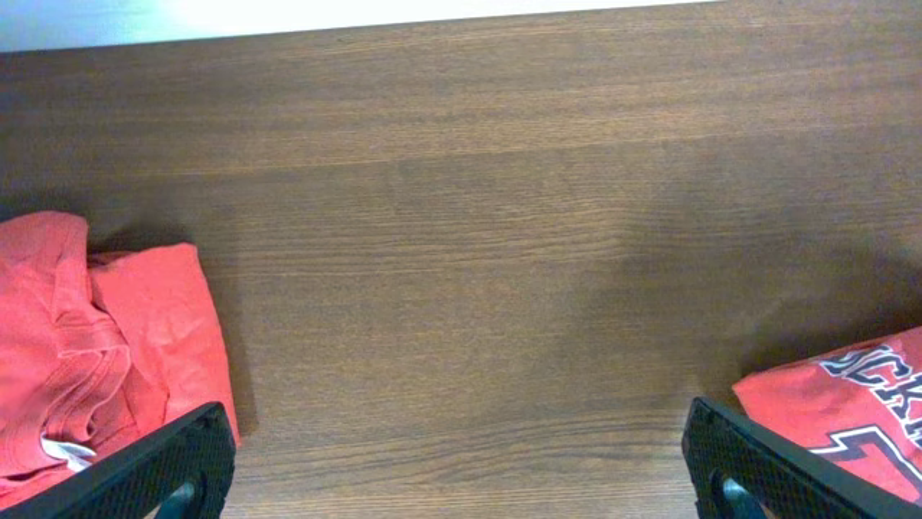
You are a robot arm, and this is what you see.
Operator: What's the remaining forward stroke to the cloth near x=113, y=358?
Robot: Around 21.8 cm to go.
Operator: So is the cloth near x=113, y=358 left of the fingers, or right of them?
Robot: For the cloth near x=113, y=358, it's left.
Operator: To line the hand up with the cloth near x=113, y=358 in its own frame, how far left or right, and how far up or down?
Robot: It's 27.1 cm left and 15.4 cm down.
